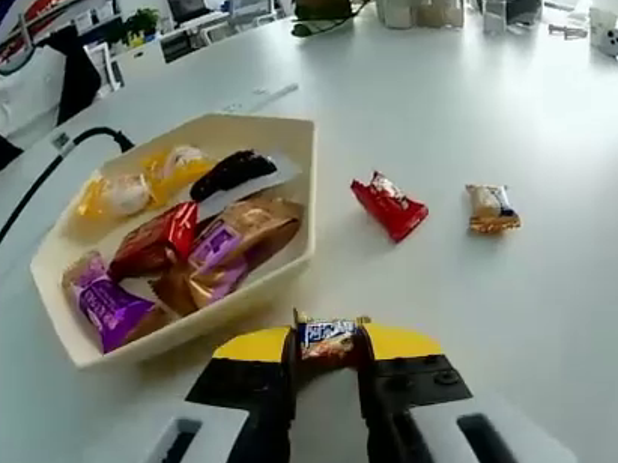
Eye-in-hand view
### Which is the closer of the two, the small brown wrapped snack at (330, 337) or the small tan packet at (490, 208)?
small brown wrapped snack

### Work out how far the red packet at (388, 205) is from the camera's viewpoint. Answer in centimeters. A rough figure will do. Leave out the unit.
17

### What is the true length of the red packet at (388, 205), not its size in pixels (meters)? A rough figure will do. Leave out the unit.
0.03

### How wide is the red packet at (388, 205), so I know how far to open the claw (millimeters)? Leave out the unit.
20

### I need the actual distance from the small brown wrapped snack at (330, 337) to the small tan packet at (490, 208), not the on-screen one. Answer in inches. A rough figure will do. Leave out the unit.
4

